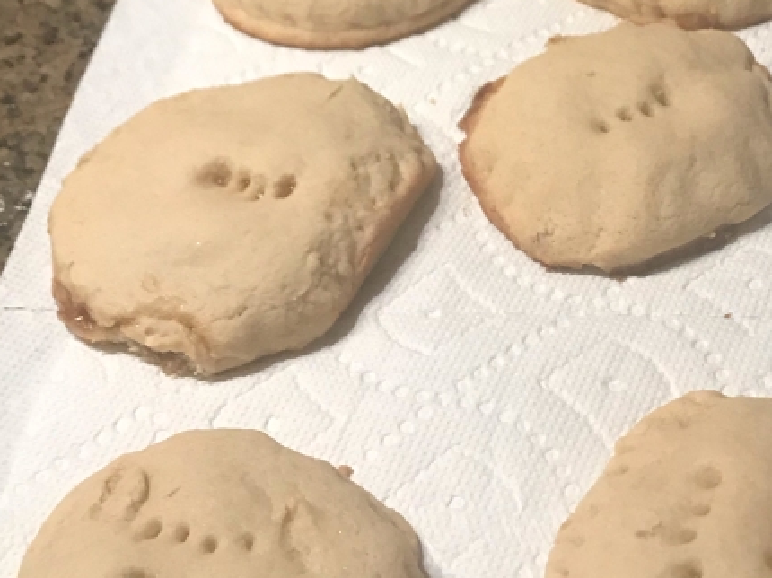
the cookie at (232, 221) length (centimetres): 7.6
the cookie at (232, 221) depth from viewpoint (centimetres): 32.2
